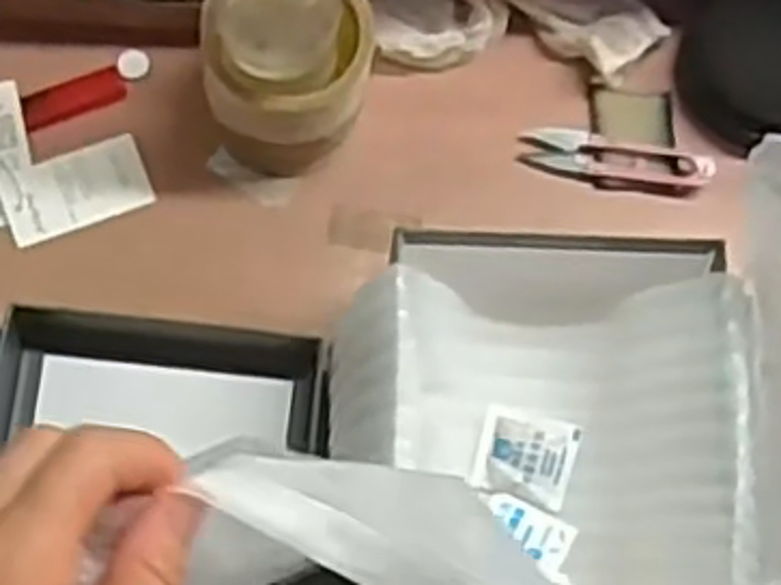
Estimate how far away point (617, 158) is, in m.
0.686
